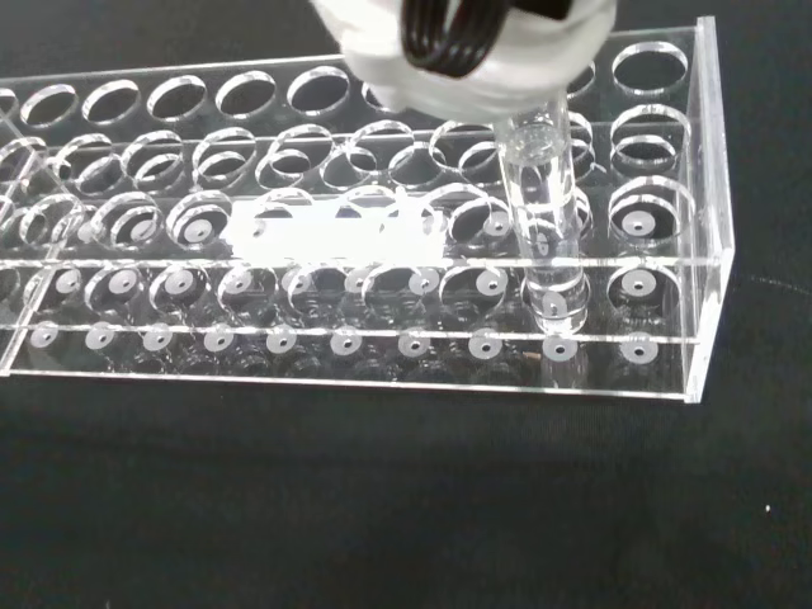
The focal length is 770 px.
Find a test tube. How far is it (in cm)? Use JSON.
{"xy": [534, 142], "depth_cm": 17.2}
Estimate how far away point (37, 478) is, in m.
0.260
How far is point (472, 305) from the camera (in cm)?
24.5
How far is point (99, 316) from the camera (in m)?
0.264
